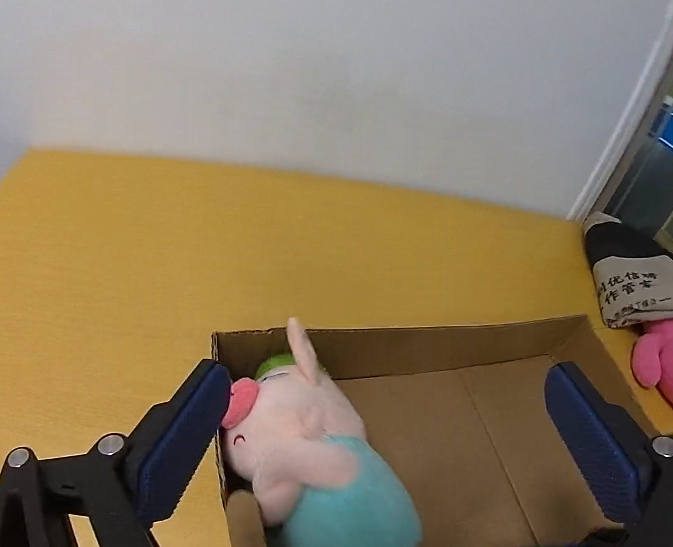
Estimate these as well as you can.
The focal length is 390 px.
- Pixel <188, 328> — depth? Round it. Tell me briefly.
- The image puts pixel <188, 328> at a depth of 32 cm.
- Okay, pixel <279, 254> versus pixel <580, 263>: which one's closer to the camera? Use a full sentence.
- In the comparison between pixel <279, 254> and pixel <580, 263>, the closer to the camera is pixel <279, 254>.
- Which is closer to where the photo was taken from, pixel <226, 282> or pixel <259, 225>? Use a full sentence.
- For pixel <226, 282> versus pixel <259, 225>, closer to the camera is pixel <226, 282>.
